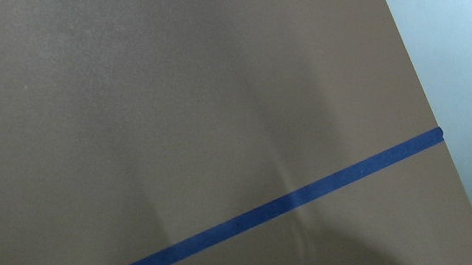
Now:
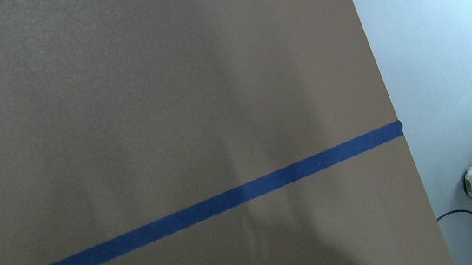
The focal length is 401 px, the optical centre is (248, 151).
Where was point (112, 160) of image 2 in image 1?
[172, 173]
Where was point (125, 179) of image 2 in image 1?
[184, 190]
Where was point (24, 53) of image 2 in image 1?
[93, 79]
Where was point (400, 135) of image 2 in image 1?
[440, 141]
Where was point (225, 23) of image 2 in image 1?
[270, 42]
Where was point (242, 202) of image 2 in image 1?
[291, 209]
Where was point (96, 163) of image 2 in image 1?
[158, 176]
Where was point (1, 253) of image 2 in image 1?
[79, 258]
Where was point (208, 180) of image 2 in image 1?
[258, 189]
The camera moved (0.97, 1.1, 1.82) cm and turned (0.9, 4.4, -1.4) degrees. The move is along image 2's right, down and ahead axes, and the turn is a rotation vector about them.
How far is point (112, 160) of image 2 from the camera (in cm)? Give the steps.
Match in image 1: (172, 173)
Lens distortion: small
With the camera's turn undone = (172, 173) rotated by (-0.9, -4.4, 1.4) degrees = (139, 177)
Shift in x = 139 - 112 = 27 px
Pixels from centre = 139 - 248 = -109 px
Depth = (focal length * move right - pixels from centre * move ahead) / shift = (401 * 0.97 - (-109) * 1.82) / 27 = (388.97 - (-198.38)) / 27 = 587.35 / 27 = 21.8 cm
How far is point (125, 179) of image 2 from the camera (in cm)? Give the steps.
Match in image 1: (184, 190)
Lens distortion: small
With the camera's turn undone = (184, 190) rotated by (-0.9, -4.4, 1.4) degrees = (151, 195)
Shift in x = 151 - 125 = 26 px
Pixels from centre = 151 - 248 = -97 px
Depth = (focal length * move right - pixels from centre * move ahead) / shift = (401 * 0.97 - (-97) * 1.82) / 26 = (388.97 - (-176.54)) / 26 = 565.51 / 26 = 21.8 cm
